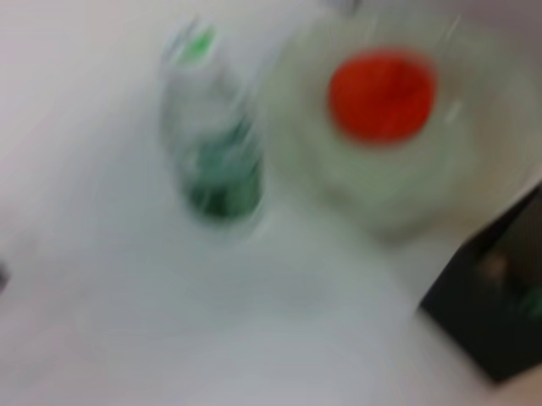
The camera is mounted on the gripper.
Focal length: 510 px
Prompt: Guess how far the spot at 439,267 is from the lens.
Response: Around 368 millimeters.

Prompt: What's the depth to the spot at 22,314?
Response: Around 356 millimeters.

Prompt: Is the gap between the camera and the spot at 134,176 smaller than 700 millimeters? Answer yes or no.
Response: Yes.

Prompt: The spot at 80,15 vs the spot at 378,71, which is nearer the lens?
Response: The spot at 378,71.

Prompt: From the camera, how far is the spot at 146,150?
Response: Around 422 millimeters.

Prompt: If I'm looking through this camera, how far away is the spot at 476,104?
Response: Around 420 millimeters.

